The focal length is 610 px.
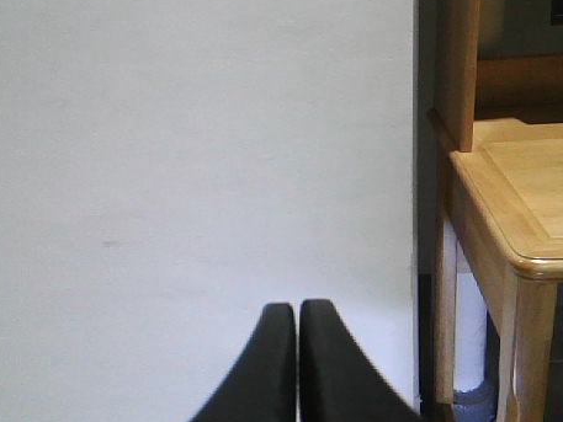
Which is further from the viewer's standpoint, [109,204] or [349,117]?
[109,204]

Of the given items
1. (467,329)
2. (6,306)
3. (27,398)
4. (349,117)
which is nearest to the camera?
(349,117)

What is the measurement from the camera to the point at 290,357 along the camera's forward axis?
95 mm

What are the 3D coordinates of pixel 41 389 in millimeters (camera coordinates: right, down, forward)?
(-397, 295, 1040)

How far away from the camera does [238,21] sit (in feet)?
2.509

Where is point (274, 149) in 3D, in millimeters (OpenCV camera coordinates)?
(-10, -84, 832)

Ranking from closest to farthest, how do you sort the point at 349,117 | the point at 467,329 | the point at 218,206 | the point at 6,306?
the point at 349,117 → the point at 218,206 → the point at 6,306 → the point at 467,329

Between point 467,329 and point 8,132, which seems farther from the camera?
point 467,329

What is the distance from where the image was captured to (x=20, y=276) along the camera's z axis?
3.117 feet

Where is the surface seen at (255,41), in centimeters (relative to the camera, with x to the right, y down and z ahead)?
(-3.2, -21.6, 77.3)

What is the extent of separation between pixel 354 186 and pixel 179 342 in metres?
0.381

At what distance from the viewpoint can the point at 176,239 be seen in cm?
90.2

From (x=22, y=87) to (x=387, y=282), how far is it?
57.6cm

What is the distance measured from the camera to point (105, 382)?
1023mm

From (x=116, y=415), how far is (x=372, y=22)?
757 millimetres

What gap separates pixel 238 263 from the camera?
0.912 meters

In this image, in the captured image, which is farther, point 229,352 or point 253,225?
point 229,352

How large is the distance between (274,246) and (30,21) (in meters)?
0.441

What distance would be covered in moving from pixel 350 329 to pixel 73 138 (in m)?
0.493

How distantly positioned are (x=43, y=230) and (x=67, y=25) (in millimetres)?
306

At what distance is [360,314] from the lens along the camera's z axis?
934 millimetres

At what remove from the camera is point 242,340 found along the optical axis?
0.969 m

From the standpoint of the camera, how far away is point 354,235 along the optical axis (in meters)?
0.879
